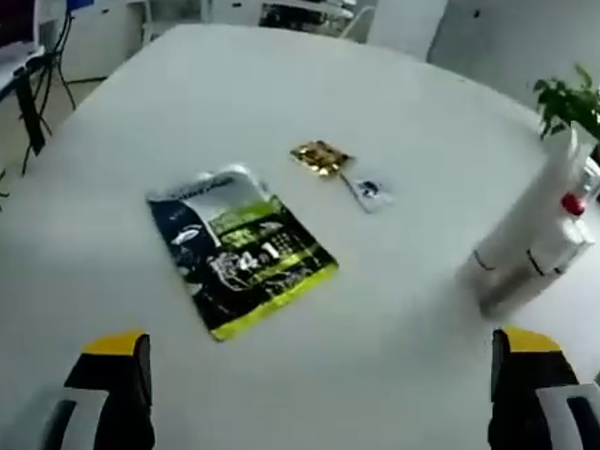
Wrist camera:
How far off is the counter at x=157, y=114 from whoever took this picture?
34.6 cm
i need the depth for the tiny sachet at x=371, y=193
31.1 cm
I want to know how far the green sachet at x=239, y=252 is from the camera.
22.8 cm
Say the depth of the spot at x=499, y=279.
20.5 cm
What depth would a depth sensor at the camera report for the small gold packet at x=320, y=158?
33.7 cm
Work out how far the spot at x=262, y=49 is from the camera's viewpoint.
62.2 cm
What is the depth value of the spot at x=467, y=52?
230.6 cm
